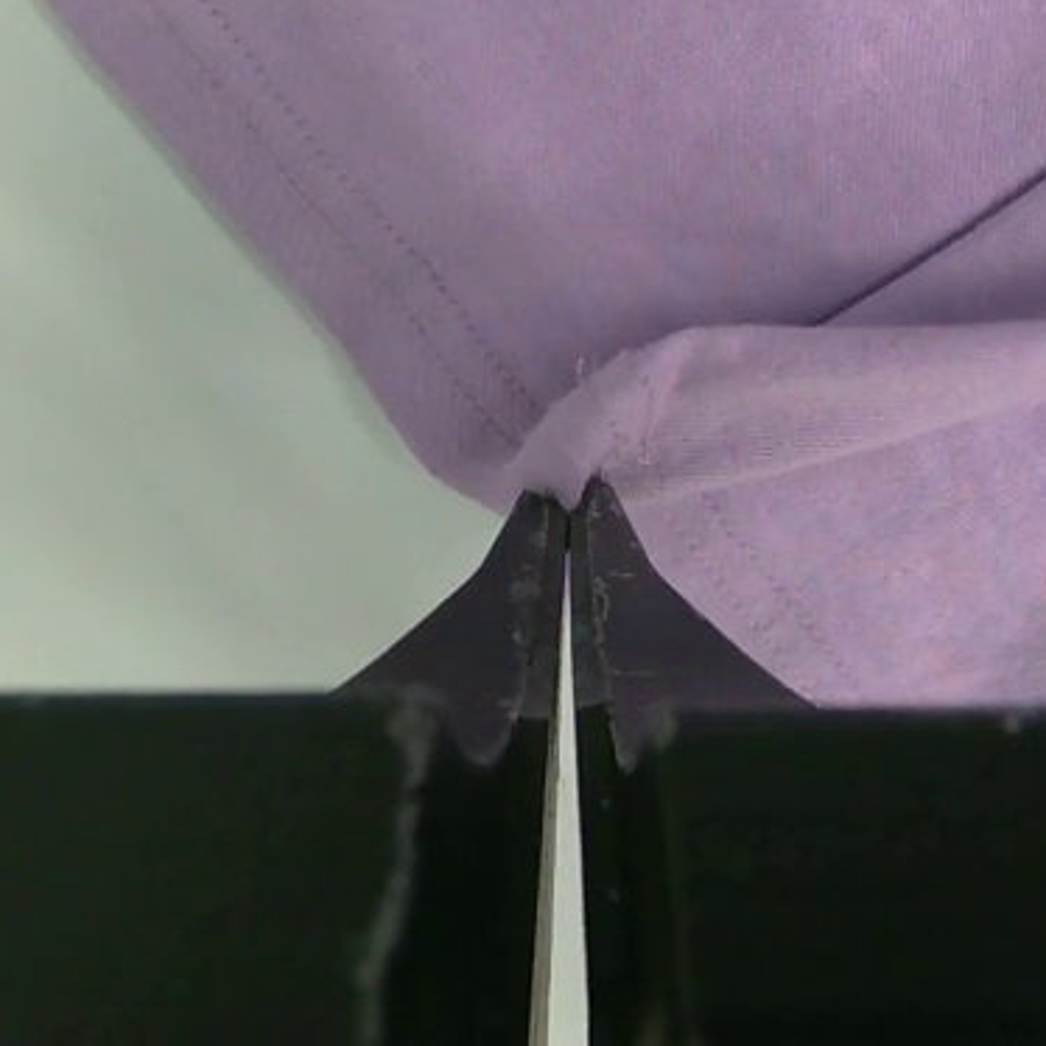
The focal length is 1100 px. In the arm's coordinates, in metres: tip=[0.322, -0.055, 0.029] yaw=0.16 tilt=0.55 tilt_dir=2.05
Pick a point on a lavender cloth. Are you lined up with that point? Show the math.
Lavender cloth: pixel (890, 135)
Where the gripper would land: (582, 477)
Gap right in the image: about 0.040 m
Gap up in the image: about 0.049 m
Image right, in the arm's axes = (cos(yaw), sin(yaw)) = (cos(0.16), sin(0.16)) = (0.987, 0.159)
Image up, in the arm's axes = (-sin(yaw), cos(yaw)) = (-0.159, 0.987)
Move = gap right * image right + gap up * image up = 0.040 * (0.987, 0.159) + 0.049 * (-0.159, 0.987) = (0.032, 0.055) m
New position = tip + move = (0.322, -0.055) + (0.032, 0.055) = (0.354, 0.000) m
Distance to move = sqrt(0.032^2 + 0.055^2) = 0.064 m
Lined up (within 0.02 m)? 0.064 >= 0.02, so no
